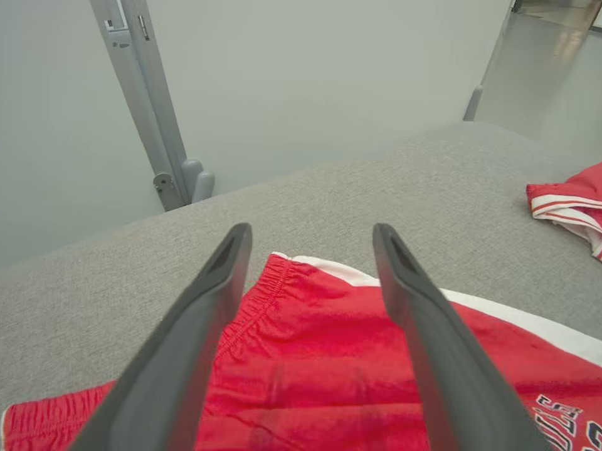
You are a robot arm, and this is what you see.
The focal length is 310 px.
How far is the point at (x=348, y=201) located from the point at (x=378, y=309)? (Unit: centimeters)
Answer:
15.5
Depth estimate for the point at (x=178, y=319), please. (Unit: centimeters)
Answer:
7.0
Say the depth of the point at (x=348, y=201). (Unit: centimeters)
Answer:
34.0
